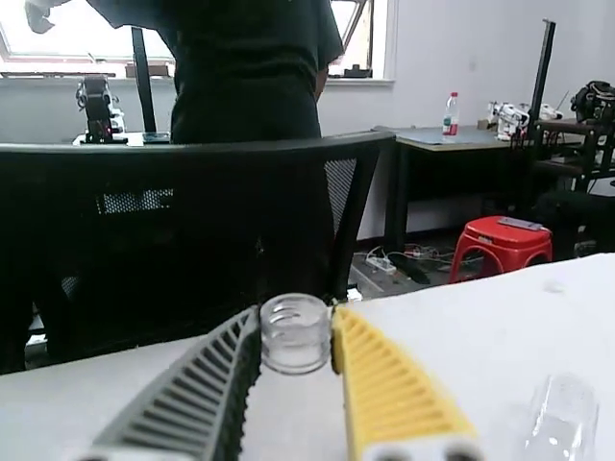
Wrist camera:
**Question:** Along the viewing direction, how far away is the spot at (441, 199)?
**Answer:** 229.9 cm

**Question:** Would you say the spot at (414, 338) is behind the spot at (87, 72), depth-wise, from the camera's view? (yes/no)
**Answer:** no

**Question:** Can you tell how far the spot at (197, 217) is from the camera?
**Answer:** 47.1 cm

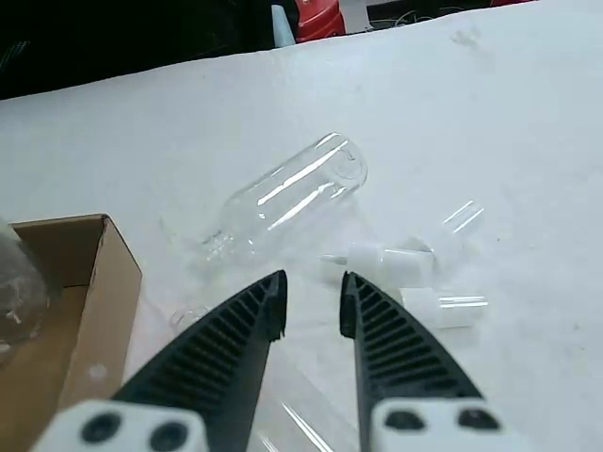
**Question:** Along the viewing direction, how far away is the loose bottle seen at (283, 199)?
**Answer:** 29.2 cm

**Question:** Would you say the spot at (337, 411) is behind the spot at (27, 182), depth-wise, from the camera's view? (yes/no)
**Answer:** no

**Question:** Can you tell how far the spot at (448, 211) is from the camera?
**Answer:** 27.5 cm

